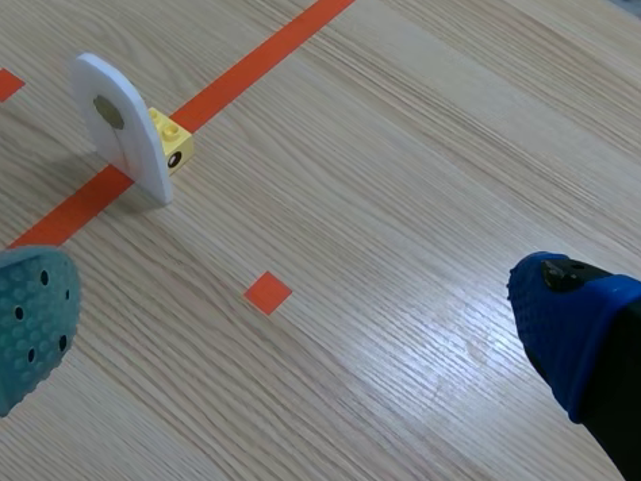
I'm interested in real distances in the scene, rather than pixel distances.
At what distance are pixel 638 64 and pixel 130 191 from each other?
40.4 cm

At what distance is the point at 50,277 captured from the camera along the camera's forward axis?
0.099 metres

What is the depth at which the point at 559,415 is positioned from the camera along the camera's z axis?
0.287 meters

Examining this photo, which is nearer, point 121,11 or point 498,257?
point 498,257

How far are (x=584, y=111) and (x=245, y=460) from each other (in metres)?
0.340

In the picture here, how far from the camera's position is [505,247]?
331 mm

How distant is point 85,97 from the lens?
278mm

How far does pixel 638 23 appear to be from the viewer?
44.5 cm

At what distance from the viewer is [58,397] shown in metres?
0.263

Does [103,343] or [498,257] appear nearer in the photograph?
[103,343]

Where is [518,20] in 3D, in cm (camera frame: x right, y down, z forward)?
(16.2, -17.9, 42.7)

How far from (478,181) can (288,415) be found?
19.5cm

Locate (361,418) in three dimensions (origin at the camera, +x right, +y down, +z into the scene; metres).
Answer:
(0.022, 0.094, 0.275)

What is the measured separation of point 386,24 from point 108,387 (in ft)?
1.040

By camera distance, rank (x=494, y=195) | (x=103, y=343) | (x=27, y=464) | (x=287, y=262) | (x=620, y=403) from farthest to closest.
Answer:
(x=494, y=195), (x=287, y=262), (x=103, y=343), (x=27, y=464), (x=620, y=403)

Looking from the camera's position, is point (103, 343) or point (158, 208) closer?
point (103, 343)

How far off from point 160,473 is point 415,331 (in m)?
0.152

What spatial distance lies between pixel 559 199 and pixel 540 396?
137mm

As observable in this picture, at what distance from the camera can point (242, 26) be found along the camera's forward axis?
38.8 centimetres

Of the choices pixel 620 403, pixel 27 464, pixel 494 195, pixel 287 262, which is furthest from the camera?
pixel 494 195

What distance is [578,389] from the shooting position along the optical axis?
0.092 m

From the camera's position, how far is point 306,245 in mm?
316

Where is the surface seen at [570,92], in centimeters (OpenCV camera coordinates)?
(19.1, -11.3, 39.8)
